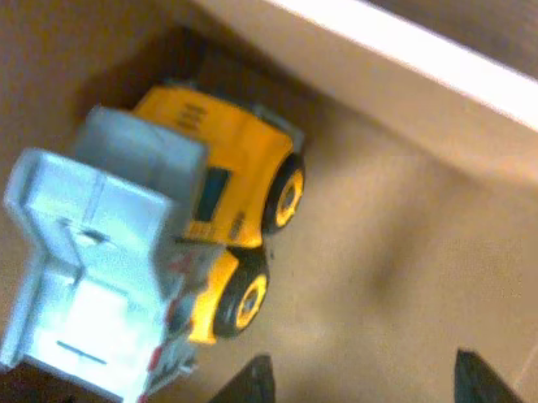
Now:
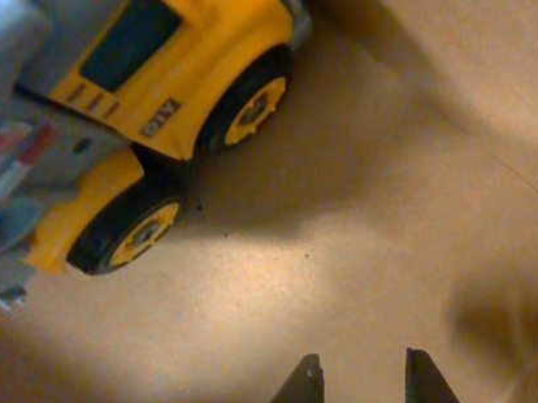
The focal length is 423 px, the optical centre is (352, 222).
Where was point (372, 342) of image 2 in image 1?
[475, 323]
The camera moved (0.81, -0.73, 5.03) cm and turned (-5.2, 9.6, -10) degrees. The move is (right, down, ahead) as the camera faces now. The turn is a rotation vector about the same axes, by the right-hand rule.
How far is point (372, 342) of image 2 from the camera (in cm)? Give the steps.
In image 1: (475, 323)
Lens distortion: small
With the camera's turn undone = (475, 323) rotated by (5.2, -9.6, 10) degrees = (385, 294)
Disparity in y = 294 − 342 = -48 px
Pixels from centre = 294 − 222 = 72 px
Depth = (focal length × move down − pixels from centre × move ahead) ÷ disparity = (423 × (-0.73) − 72 × 5.03) ÷ (-48) = (-308.79 − 362.16) ÷ (-48) = -670.95 ÷ (-48) = 14.0 cm
